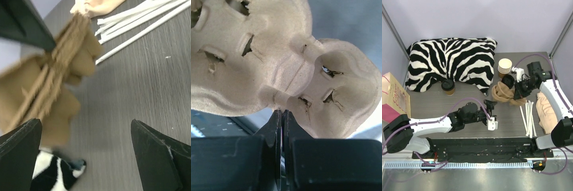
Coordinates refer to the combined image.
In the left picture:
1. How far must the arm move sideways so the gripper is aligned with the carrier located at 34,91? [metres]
0.054 metres to the left.
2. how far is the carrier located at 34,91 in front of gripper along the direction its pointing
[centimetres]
The carrier located at 34,91 is 4.7 centimetres ahead.
